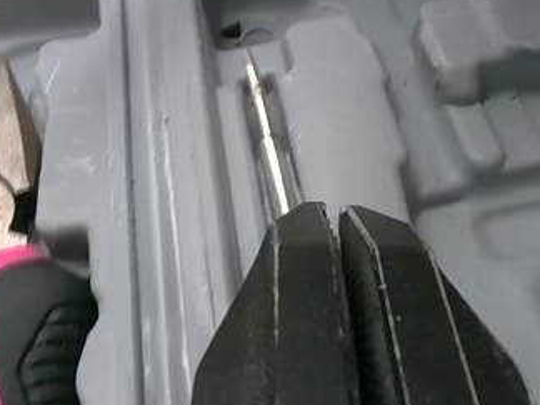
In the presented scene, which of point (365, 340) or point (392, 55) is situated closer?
point (365, 340)

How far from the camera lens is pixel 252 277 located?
74mm

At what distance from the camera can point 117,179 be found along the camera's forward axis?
0.400ft

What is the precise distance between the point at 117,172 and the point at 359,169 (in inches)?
1.77

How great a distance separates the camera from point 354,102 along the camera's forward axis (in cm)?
12.2

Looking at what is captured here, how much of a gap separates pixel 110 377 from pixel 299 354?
1.82 inches

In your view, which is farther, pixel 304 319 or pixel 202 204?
pixel 202 204

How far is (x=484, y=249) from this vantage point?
0.12 metres

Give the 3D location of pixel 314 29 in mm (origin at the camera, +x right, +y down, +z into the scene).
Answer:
(9, -36, 136)

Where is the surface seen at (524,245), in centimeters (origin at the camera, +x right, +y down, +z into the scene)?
(4.7, 0.8, 11.8)

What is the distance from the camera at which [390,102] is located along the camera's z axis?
136 mm

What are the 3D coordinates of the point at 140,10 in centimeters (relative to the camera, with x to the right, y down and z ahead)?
(-2.8, -4.2, 14.8)

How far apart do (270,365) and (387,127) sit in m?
0.07

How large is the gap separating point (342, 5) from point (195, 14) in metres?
0.04

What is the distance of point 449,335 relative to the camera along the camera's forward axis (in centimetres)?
6.3

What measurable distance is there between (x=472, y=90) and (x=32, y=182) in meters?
0.09

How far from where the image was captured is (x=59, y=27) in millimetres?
163

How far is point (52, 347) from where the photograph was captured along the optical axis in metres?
0.10

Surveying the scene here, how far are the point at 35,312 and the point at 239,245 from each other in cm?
3.4

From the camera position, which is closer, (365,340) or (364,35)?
(365,340)

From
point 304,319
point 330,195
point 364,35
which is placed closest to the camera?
point 304,319

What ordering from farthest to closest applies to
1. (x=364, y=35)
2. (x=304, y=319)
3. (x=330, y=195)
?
(x=364, y=35) → (x=330, y=195) → (x=304, y=319)

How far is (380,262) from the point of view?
7.3 centimetres
